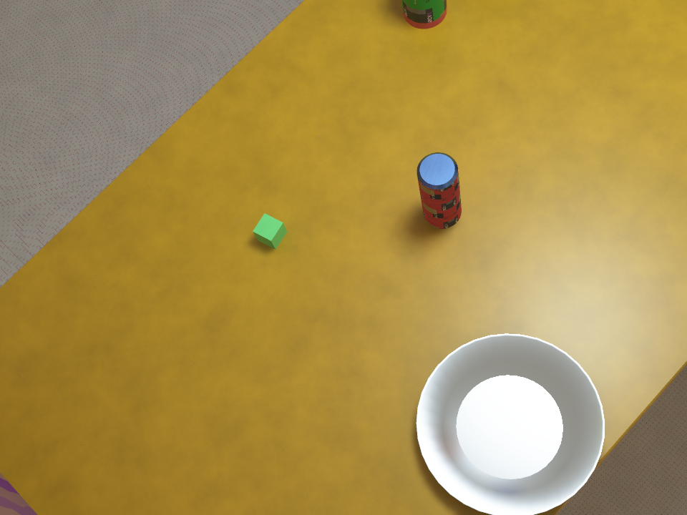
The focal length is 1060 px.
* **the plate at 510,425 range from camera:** 4.4 ft
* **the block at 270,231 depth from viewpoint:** 4.8 ft
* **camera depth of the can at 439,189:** 4.4 ft
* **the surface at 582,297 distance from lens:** 4.6 ft
